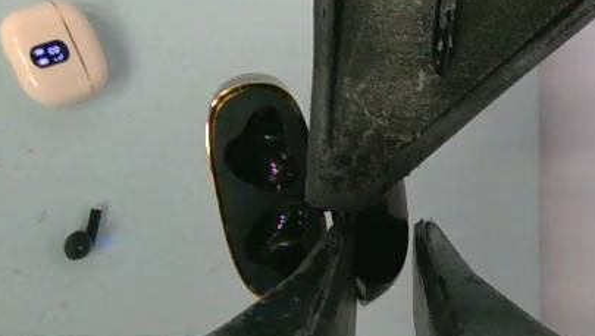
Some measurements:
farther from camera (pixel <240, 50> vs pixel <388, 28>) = Pixel <240, 50>
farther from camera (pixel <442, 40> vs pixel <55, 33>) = Pixel <55, 33>
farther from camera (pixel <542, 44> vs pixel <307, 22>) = Pixel <307, 22>
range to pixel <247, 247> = 6 inches
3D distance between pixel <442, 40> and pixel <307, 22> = 14 inches
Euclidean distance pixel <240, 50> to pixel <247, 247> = 12 inches
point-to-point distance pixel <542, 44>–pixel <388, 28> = 1 inch
